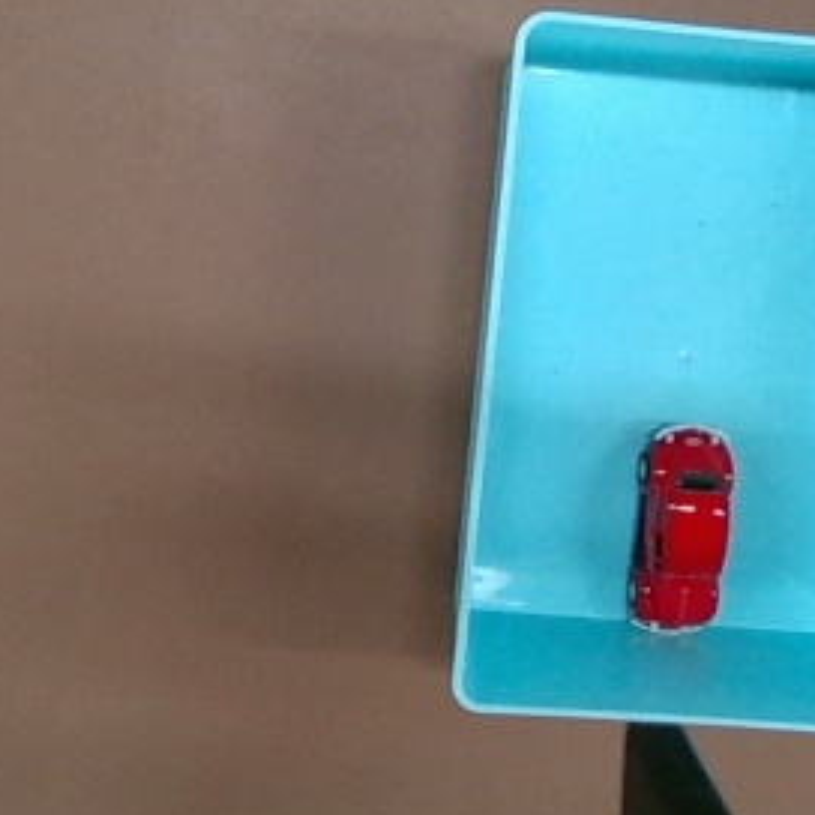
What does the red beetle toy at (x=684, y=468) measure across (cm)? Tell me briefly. I'd put it at 4.5 cm.
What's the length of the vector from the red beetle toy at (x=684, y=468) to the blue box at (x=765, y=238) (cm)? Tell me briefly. It's about 12.9 cm.
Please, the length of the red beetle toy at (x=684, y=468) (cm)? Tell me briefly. 10.9 cm.
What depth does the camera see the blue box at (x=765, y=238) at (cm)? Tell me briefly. Approximately 60.8 cm.
